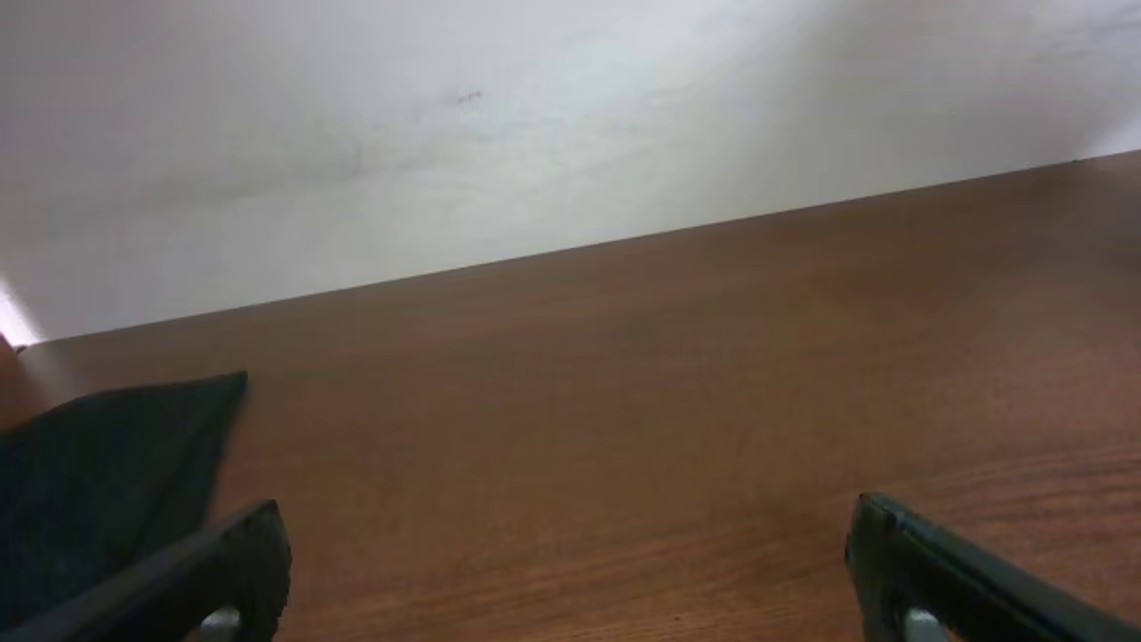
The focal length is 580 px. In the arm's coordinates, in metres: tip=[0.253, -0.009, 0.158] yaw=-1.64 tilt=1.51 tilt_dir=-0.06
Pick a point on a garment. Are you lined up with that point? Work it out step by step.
Garment: at (109, 462)
Going straight down, the gripper lands: below the picture
Error right in the picture ≈ -0.335 m
Error up in the picture ≈ 0.222 m
Picture right, in the arm's axes = (cos(yaw), sin(yaw)) = (cos(-1.64), sin(-1.64)) = (-0.069, -0.998)
Picture up, in the arm's axes = (-sin(yaw), cos(yaw)) = (0.998, -0.069)
Move = error right * picture right + error up * picture up = -0.335 * (-0.069, -0.998) + 0.222 * (0.998, -0.069) = (0.245, 0.319) m
New position = tip + move = (0.253, -0.009) + (0.245, 0.319) = (0.498, 0.310) m
Distance to move = sqrt(0.245^2 + 0.319^2) = 0.402 m
Lined up (within 0.02 m)? 0.402 >= 0.02, so no
